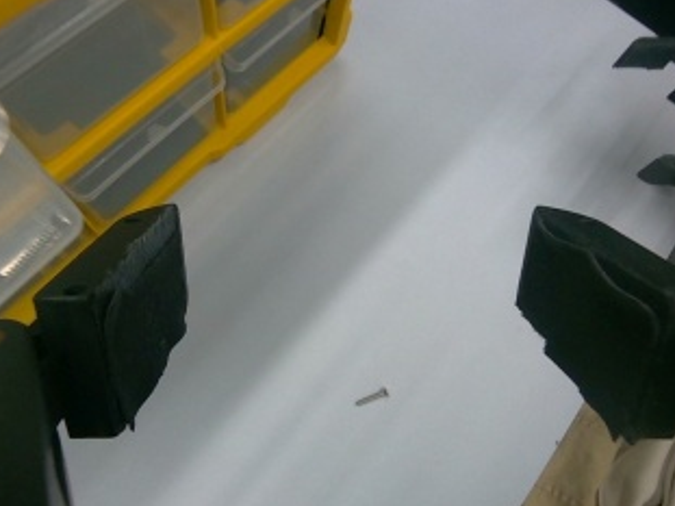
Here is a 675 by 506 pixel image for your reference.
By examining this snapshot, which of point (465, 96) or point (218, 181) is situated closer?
point (218, 181)

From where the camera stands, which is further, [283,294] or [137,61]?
[283,294]

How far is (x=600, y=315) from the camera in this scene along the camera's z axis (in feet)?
0.266

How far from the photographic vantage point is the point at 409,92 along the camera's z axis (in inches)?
16.90

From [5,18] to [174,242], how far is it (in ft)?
0.410

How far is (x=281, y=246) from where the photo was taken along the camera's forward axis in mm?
366

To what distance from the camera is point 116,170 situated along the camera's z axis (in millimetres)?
263

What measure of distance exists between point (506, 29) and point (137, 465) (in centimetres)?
49.8

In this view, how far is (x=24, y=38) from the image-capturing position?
16.6cm

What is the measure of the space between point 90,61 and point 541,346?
36.0 cm

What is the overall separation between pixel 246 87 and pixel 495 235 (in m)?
0.235

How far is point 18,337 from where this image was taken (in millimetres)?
67

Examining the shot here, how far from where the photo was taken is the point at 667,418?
7.6cm

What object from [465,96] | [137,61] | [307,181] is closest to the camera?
[137,61]

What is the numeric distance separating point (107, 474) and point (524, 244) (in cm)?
35.9

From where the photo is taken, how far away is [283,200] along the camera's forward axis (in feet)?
1.239

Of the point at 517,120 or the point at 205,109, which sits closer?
the point at 205,109

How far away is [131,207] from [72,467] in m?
0.177

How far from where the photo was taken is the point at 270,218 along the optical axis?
1.218 ft

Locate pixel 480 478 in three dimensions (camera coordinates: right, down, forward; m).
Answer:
(0.103, 0.163, 0.342)

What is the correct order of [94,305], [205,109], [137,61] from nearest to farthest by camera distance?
[94,305]
[137,61]
[205,109]

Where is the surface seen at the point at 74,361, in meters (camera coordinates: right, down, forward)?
(-0.040, 0.016, 0.070)

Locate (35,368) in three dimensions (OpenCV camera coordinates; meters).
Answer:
(-0.041, 0.015, 0.061)
